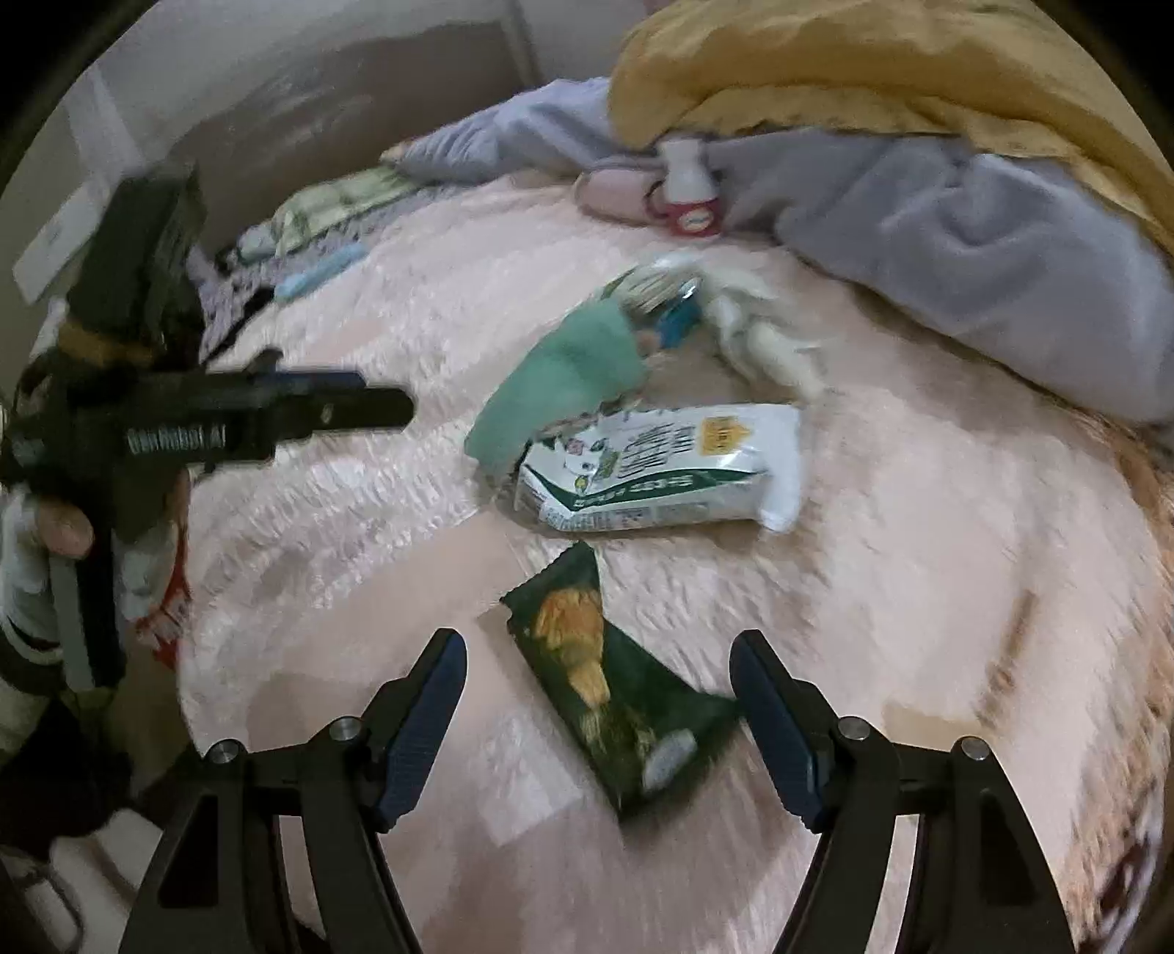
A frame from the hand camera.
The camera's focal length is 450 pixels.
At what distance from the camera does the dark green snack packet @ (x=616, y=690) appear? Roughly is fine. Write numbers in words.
five inches
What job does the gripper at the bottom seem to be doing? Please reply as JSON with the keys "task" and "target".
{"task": "picking up or putting down an item", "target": "dark green packet"}
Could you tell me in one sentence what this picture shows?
A black gripper reaches over a fluffy pale pink cover where packets and cloths are lying, while a hand holds another black gripper device on the left.
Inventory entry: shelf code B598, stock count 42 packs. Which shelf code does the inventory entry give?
The shelf code is B598.
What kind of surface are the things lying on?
A fluffy, pale pink blanket or cover
